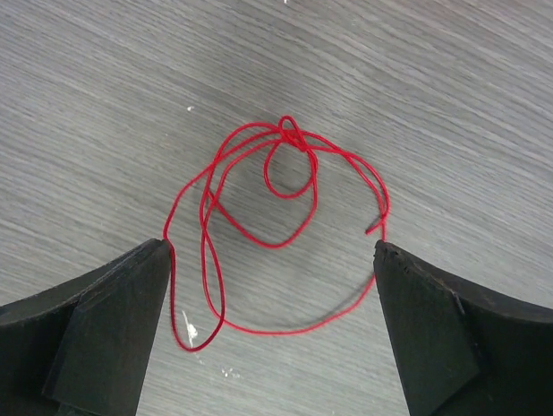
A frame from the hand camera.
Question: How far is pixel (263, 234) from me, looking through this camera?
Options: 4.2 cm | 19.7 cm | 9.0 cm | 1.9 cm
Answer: 19.7 cm

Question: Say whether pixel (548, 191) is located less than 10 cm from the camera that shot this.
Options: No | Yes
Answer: No

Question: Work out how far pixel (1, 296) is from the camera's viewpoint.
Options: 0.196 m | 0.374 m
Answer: 0.196 m

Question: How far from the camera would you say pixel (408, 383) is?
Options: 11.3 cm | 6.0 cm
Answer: 11.3 cm

